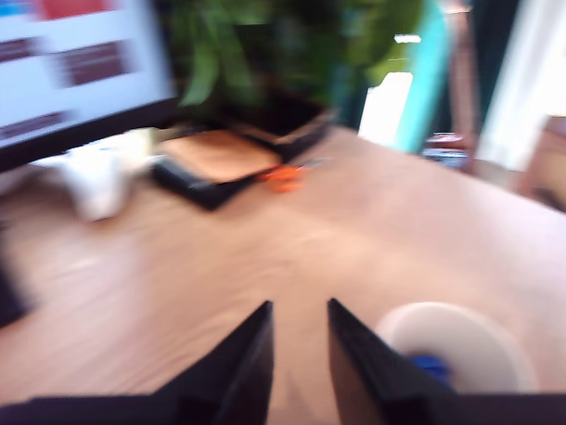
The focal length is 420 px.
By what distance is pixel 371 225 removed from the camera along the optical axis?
0.46 meters

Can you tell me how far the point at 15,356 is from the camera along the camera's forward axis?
0.31m

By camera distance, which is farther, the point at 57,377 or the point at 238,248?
the point at 238,248

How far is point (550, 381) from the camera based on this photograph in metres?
0.32

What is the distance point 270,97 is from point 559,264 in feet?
1.31

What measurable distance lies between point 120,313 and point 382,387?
0.31 meters

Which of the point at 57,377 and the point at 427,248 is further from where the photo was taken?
the point at 427,248

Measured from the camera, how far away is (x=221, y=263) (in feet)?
1.31

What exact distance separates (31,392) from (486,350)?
30.9cm

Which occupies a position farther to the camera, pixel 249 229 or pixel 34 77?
pixel 249 229

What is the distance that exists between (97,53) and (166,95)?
76mm

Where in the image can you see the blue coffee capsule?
[430, 367]

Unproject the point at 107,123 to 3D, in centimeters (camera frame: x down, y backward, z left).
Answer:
(-7.7, -36.9, 15.3)

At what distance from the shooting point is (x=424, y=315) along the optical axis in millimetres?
272

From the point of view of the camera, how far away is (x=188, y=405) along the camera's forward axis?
63 millimetres

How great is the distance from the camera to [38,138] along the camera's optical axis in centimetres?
33.2

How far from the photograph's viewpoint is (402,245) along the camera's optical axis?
0.43 m

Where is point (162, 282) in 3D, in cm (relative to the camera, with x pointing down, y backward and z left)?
(6.3, -37.5, 10.7)
